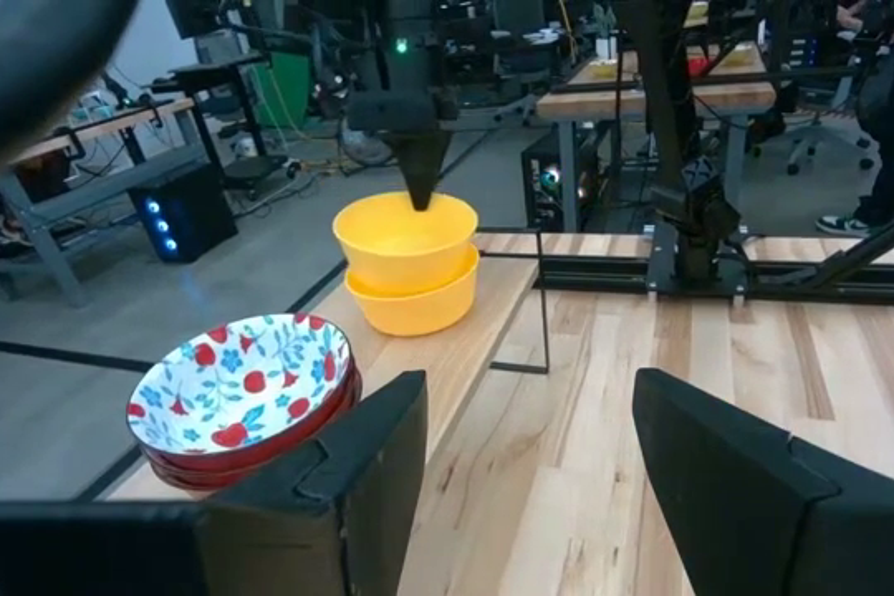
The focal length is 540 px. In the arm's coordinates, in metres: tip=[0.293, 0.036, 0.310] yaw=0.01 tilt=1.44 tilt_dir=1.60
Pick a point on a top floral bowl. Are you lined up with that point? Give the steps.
Top floral bowl: pixel (227, 399)
Going straight down, the gripper lands: below the picture
Error right in the picture ≈ -0.196 m
Error up in the picture ≈ 0.184 m
Picture right, in the arm's axes = (cos(yaw), sin(yaw)) = (cos(0.01), sin(0.01)) = (1.000, 0.010)
Picture up, in the arm's axes = (-sin(yaw), cos(yaw)) = (-0.010, 1.000)
Move = error right · picture right + error up · picture up = -0.196 · (1.000, 0.010) + 0.184 · (-0.010, 1.000) = (-0.198, 0.182) m
New position = tip + move = (0.293, 0.036) + (-0.198, 0.182) = (0.095, 0.218) m
Length of the move = √((-0.198)² + 0.182²) = 0.269 m
Lined up (within 0.02 m)? 0.269 ≥ 0.02, so no
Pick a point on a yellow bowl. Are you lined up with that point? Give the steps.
Yellow bowl: pixel (389, 225)
Going straight down, the gripper lands: below the picture
Error right in the picture ≈ -0.115 m
Error up in the picture ≈ 0.388 m
Picture right, in the arm's axes = (cos(yaw), sin(yaw)) = (cos(0.01), sin(0.01)) = (1.000, 0.010)
Picture up, in the arm's axes = (-sin(yaw), cos(yaw)) = (-0.010, 1.000)
Move = error right · picture right + error up · picture up = -0.115 · (1.000, 0.010) + 0.388 · (-0.010, 1.000) = (-0.119, 0.387) m
New position = tip + move = (0.293, 0.036) + (-0.119, 0.387) = (0.174, 0.423) m
Length of the move = √((-0.119)² + 0.387²) = 0.405 m
Lined up (within 0.02 m)? 0.405 ≥ 0.02, so no
